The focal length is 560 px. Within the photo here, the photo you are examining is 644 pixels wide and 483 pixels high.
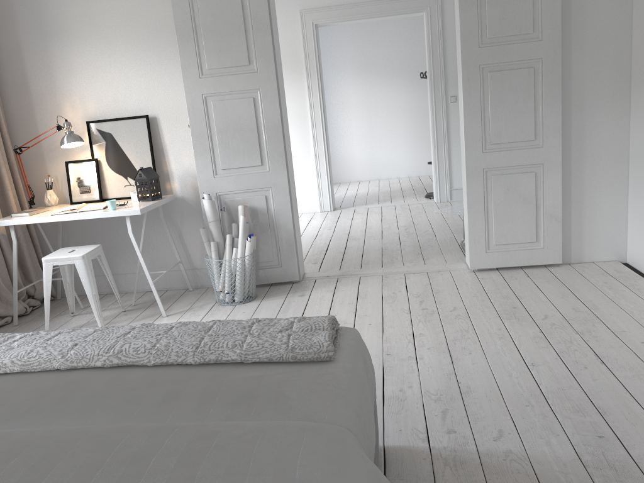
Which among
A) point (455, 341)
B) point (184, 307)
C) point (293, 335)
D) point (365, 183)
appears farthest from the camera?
point (365, 183)

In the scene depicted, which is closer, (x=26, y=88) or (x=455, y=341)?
(x=455, y=341)

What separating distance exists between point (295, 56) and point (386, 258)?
3360 mm

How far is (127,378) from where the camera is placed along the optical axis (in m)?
1.69

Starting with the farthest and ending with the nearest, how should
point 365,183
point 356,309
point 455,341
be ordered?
point 365,183
point 356,309
point 455,341

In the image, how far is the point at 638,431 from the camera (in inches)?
82.6

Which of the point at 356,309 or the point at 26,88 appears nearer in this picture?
the point at 356,309

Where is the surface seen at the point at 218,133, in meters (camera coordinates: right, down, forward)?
(-0.76, -0.78, 4.08)

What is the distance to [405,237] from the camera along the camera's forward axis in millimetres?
5485

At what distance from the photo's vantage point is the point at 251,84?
13.2 ft

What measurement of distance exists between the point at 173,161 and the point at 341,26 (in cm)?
612

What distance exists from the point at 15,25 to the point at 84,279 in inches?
81.2

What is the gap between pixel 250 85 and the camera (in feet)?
13.2

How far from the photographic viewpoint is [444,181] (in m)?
7.10

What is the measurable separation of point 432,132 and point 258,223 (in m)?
3.53

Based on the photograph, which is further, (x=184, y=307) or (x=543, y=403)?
(x=184, y=307)

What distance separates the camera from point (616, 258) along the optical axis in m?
4.12

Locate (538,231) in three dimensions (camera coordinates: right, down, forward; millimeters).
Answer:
(1584, -62, 4078)

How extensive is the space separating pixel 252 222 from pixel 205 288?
694 millimetres

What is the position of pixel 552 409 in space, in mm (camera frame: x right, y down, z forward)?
(952, 701, 2304)

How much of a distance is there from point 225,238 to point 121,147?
1.07 m

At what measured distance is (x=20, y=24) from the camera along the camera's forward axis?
4173mm

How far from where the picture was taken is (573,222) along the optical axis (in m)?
4.09
